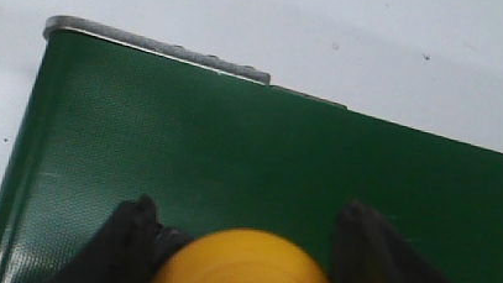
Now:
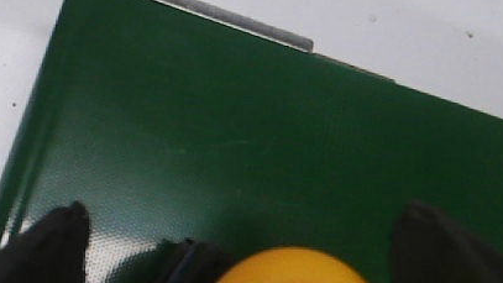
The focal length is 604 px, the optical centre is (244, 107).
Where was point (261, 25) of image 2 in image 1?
[222, 62]
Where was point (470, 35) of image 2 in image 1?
[426, 57]
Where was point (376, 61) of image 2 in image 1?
[339, 85]
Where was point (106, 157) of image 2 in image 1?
[86, 186]
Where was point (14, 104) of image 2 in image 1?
[5, 139]
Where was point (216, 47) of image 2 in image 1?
[182, 84]
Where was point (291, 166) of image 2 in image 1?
[252, 186]
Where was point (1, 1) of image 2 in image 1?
out of view
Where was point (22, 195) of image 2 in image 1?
[13, 223]
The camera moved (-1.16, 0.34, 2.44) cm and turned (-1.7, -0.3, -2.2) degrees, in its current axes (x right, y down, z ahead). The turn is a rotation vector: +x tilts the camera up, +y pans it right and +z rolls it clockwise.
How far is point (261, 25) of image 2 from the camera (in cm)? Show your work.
In image 1: (222, 62)
Lens distortion: small
Without the rotation = (222, 62) rotated by (1.7, 0.3, 2.2) degrees = (227, 43)
Shift in x = 227 - 261 = -34 px
Pixels from centre = 227 - 244 = -17 px
Depth = (focal length * move right - pixels from centre * move ahead) / shift = (604 * (-1.16) - (-17) * 2.44) / (-34) = (-700.64 - (-41.48)) / (-34) = -659.16 / (-34) = 19.4 cm
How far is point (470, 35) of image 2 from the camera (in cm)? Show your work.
In image 1: (426, 57)
Lens distortion: small
Without the rotation = (426, 57) rotated by (1.7, 0.3, 2.2) degrees = (432, 46)
Shift in x = 432 - 470 = -38 px
Pixels from centre = 432 - 244 = 188 px
Depth = (focal length * move right - pixels from centre * move ahead) / shift = (604 * (-1.16) - 188 * 2.44) / (-38) = (-700.64 - 458.72) / (-38) = -1159.36 / (-38) = 30.5 cm
